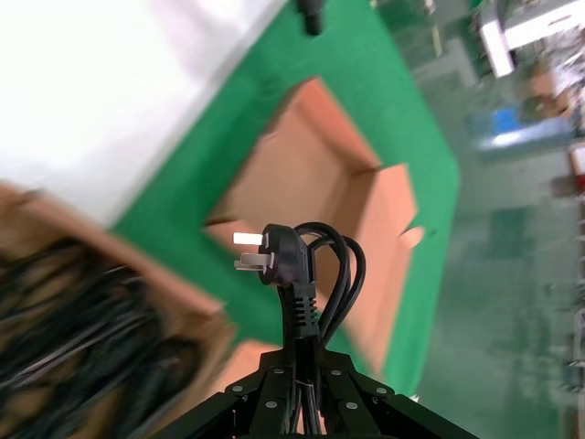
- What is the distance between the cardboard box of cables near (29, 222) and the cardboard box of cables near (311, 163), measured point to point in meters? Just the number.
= 0.343
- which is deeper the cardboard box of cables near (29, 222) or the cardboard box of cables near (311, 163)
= cardboard box of cables near (311, 163)
